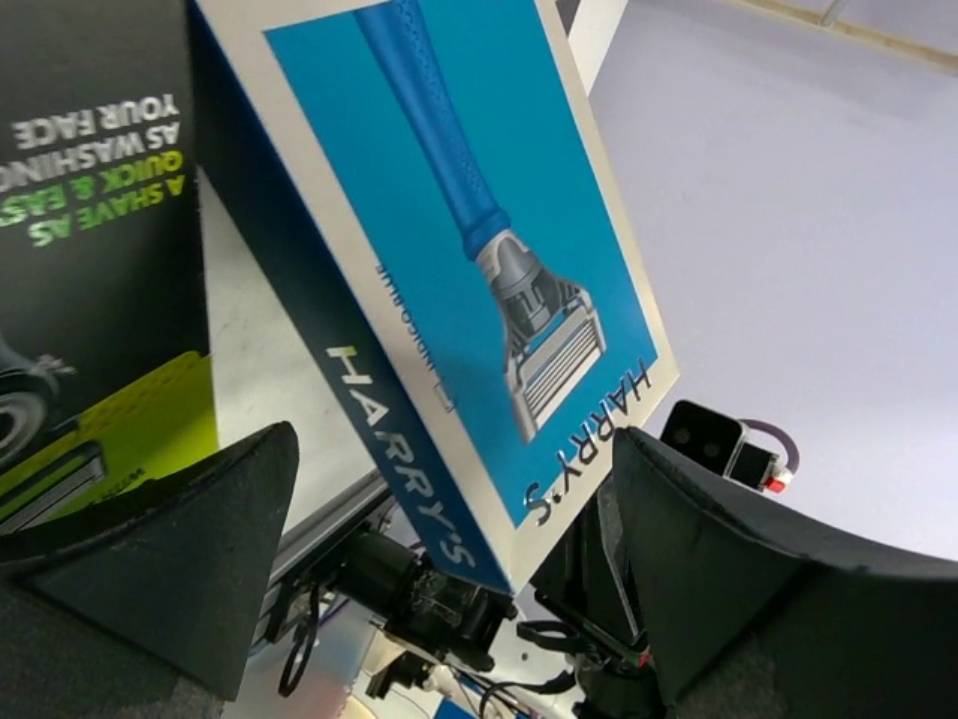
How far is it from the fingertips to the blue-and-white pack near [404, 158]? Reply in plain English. About 67 millimeters from the blue-and-white pack near [404, 158].
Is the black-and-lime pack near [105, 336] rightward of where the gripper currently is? no
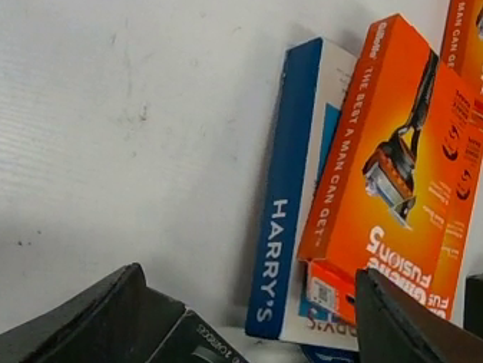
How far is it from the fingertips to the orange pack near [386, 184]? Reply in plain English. About 214 millimeters from the orange pack near [386, 184].
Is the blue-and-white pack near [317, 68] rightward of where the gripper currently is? yes
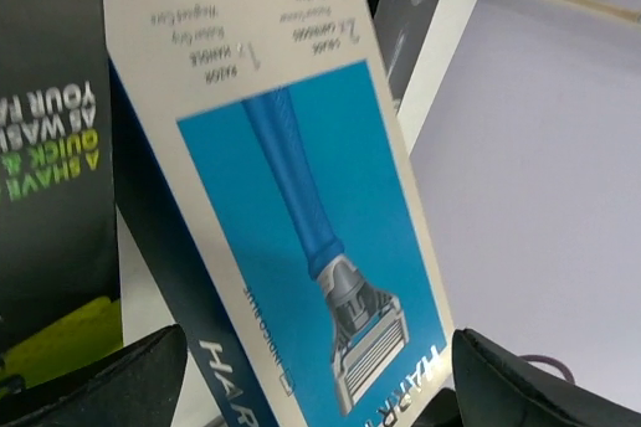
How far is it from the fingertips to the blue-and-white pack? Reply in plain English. About 81 millimeters from the blue-and-white pack.
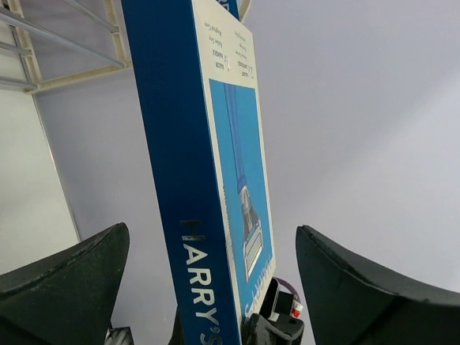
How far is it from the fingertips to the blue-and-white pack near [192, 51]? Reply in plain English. About 79 millimeters from the blue-and-white pack near [192, 51].
